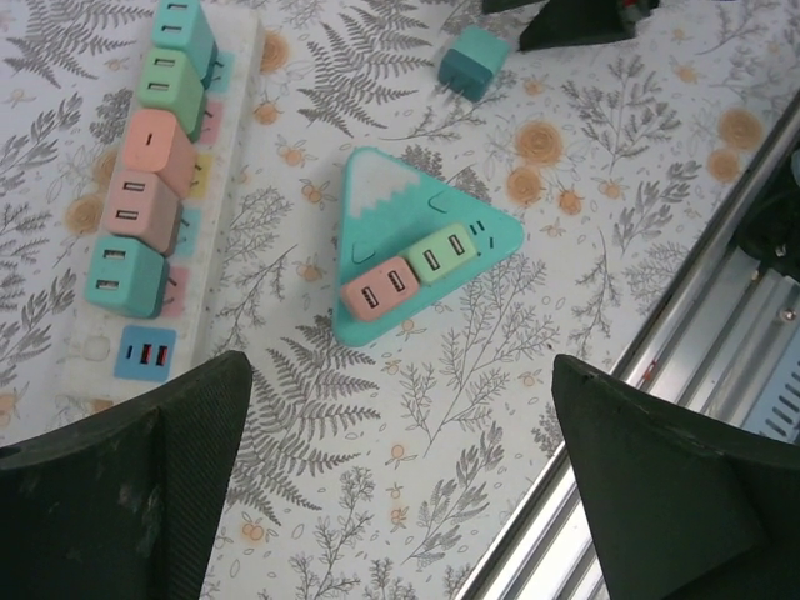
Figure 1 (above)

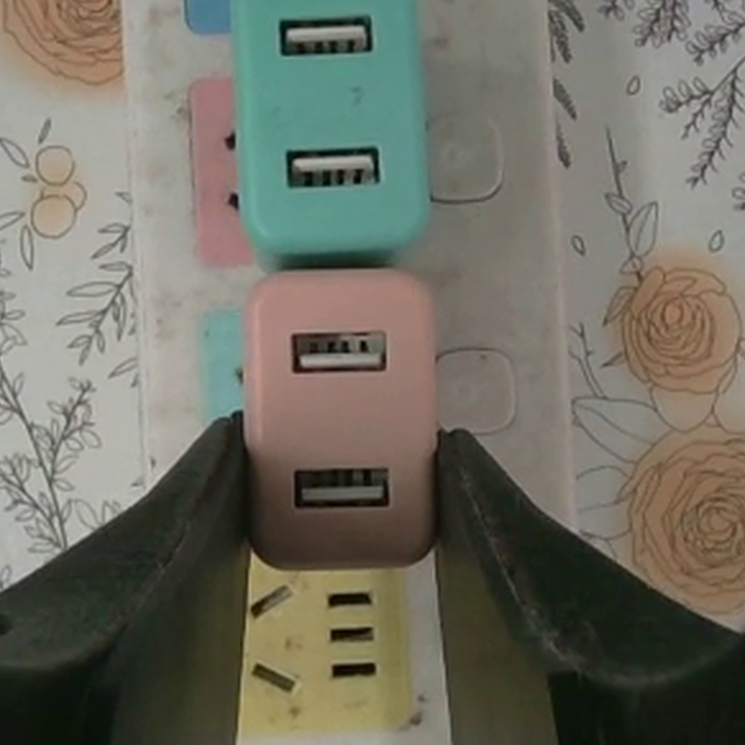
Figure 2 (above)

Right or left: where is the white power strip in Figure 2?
right

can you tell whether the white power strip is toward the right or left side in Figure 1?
left

